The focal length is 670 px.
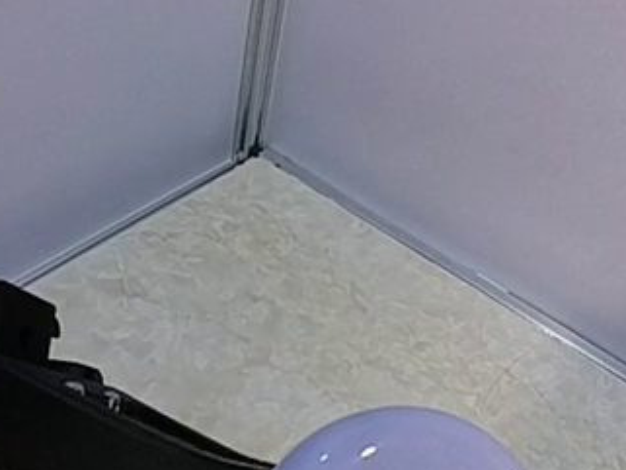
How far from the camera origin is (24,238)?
0.68 metres

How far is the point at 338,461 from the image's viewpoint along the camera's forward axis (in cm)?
9.4

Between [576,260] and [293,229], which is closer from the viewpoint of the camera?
[576,260]

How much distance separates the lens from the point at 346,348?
26.25 inches

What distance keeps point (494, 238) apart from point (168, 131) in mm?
412

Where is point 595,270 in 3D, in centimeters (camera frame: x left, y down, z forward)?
(-31.3, 4.1, 69.3)

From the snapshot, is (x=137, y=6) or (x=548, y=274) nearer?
(x=137, y=6)

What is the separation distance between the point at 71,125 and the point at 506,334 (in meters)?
0.52

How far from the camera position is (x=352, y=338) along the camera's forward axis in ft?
2.22

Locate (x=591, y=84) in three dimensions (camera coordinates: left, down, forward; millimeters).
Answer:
(-276, -145, 605)

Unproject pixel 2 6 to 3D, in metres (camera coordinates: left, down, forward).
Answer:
(0.269, -0.196, 0.511)

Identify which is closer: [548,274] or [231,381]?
[231,381]

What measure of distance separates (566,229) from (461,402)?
224mm

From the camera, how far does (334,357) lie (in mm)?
653

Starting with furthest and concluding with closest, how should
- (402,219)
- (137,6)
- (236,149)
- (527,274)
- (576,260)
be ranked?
1. (236,149)
2. (402,219)
3. (527,274)
4. (576,260)
5. (137,6)

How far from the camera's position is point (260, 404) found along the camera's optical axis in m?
0.60

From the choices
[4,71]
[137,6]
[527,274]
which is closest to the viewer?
[4,71]

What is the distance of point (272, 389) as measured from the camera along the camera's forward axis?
611mm

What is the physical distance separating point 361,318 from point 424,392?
0.11 m

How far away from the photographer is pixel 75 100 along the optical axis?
642 millimetres

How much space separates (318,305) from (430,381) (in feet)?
0.47

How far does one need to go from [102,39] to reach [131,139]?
0.14m

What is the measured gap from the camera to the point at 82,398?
0.11m
